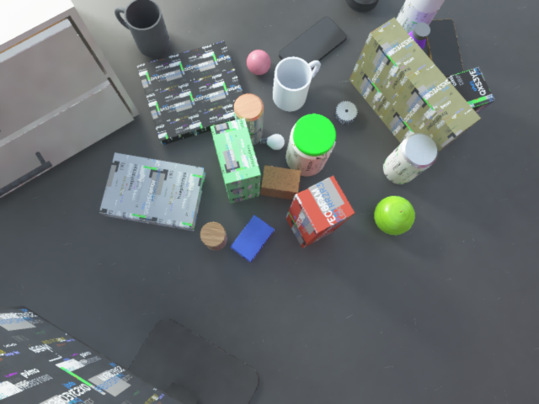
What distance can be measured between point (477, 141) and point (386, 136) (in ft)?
0.629

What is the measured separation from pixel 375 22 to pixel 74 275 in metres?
0.824

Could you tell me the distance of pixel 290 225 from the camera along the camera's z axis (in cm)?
84.5

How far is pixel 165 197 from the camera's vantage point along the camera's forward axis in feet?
2.701

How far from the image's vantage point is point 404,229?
0.808 meters

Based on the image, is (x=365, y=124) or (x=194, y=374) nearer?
(x=194, y=374)

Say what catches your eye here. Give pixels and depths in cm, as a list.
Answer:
- box (318,211): 66.4 cm

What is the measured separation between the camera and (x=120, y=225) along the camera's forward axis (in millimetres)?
843

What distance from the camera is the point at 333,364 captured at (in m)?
0.802

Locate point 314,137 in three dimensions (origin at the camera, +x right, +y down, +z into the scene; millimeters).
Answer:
(79, -113, 756)

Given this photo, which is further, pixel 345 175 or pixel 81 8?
pixel 81 8

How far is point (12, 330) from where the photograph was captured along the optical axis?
0.556 m

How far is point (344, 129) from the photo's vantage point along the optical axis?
90.5cm

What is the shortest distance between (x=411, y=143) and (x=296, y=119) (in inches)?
9.72

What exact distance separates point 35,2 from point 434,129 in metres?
0.647

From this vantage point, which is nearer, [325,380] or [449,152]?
[325,380]

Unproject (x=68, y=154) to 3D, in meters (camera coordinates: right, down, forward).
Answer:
(-0.392, -0.093, 0.844)

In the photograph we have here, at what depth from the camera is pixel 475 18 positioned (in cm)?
97.6
